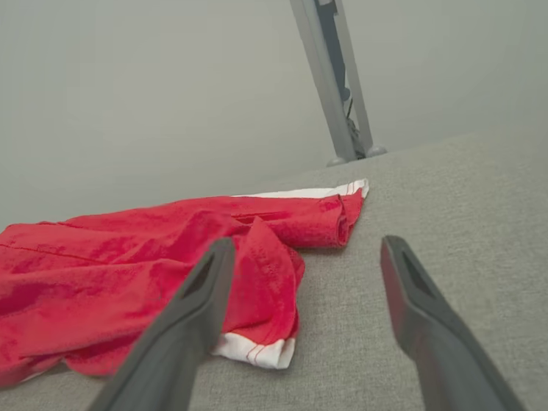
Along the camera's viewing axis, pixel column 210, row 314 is 84 mm out.
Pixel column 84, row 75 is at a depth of 612 mm.
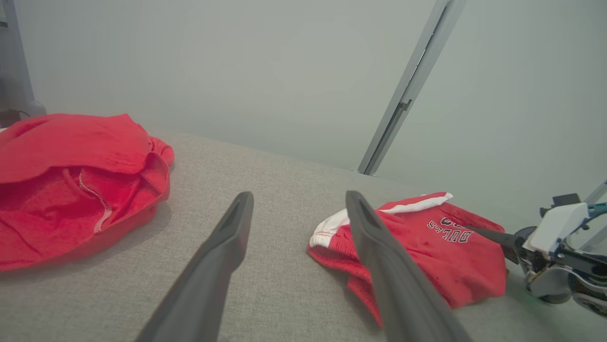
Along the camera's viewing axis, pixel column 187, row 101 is 606 mm out.
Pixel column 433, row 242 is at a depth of 273 mm.
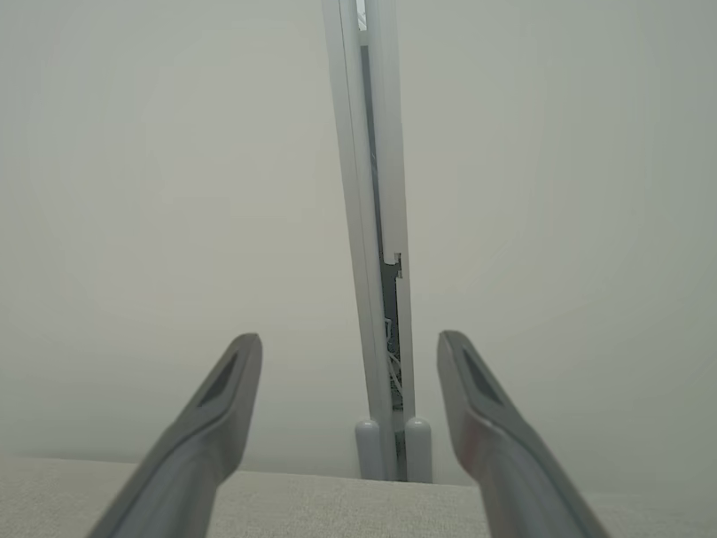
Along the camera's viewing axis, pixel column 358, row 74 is 490 mm out.
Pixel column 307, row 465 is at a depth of 667 mm.
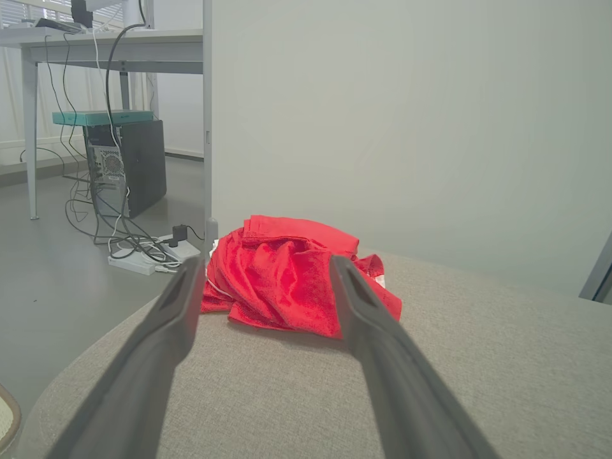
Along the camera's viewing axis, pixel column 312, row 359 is 283 mm out.
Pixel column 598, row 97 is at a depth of 598 mm.
